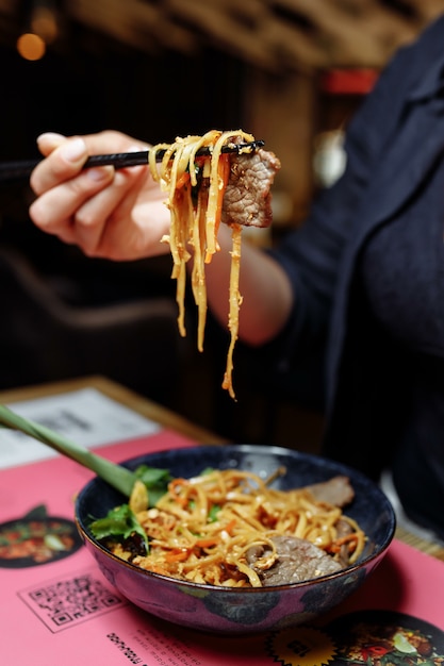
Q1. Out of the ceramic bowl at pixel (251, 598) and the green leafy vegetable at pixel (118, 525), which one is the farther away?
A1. The green leafy vegetable is more distant.

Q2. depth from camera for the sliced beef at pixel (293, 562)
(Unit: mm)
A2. The sliced beef at pixel (293, 562) sits about 627 mm away.

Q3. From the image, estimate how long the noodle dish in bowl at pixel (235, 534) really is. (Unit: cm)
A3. My estimate is 20 cm.

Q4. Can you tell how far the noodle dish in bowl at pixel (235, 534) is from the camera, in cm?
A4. The depth is 67 cm.

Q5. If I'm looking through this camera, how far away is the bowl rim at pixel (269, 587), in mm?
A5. Around 565 mm.

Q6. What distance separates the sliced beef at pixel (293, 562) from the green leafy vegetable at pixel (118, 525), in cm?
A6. It's about 11 cm.

